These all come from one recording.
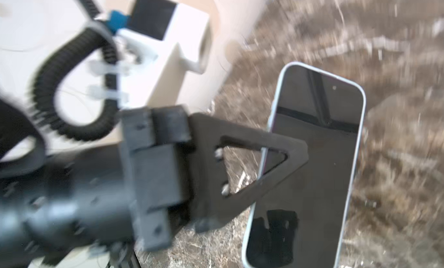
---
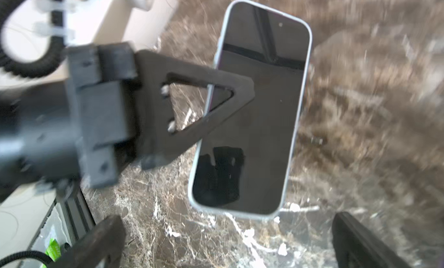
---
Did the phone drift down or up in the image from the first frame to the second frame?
Up
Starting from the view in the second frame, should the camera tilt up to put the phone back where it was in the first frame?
Yes
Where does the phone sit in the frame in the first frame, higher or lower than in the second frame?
Lower
